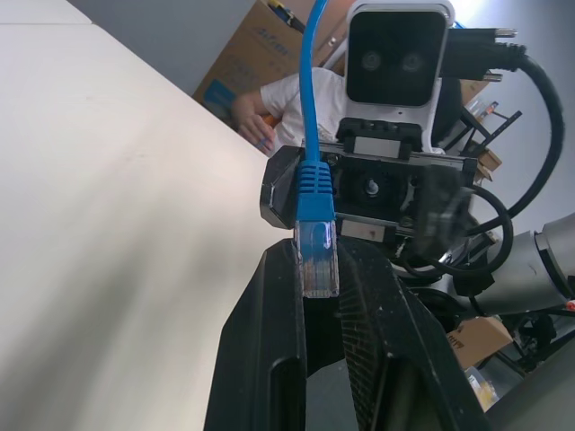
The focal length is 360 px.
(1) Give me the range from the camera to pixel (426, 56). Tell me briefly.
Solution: Approximately 153 mm.
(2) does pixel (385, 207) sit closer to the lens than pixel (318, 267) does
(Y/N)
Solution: N
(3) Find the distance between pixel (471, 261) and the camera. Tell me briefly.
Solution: Depth: 281 mm.
